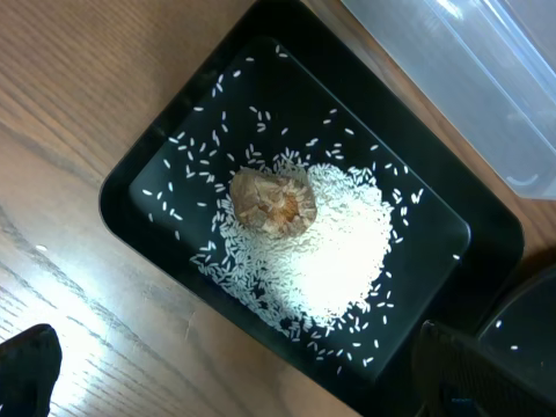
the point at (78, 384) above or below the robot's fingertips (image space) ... below
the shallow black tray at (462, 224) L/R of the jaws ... right
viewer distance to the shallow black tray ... 31.8 centimetres
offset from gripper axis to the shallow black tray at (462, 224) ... 19.1 centimetres right and 7.9 centimetres down
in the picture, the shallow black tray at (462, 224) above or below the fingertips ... above
